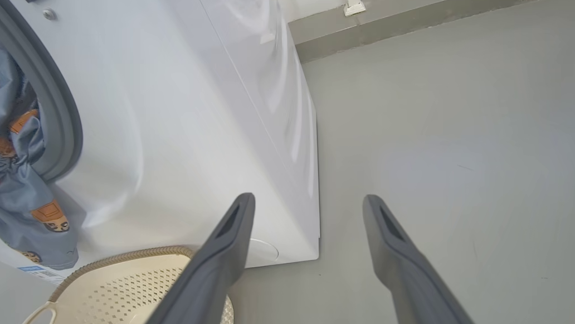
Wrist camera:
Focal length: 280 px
From where the camera is, is the spot at pixel 23,301 the more distant one compared to the spot at pixel 209,226? Yes or no? Yes
Estimate the camera's range to the spot at pixel 156,170. (Unit: inches) Number only. 11.2
The low grey ledge at 446,7 is how far from the camera (inches)? Number only. 29.0
What distance is the spot at pixel 203,112 from the camera at (inches)? Number only. 8.9
How far does the camera sit from the spot at pixel 341,44 (inches)? Number only. 32.6
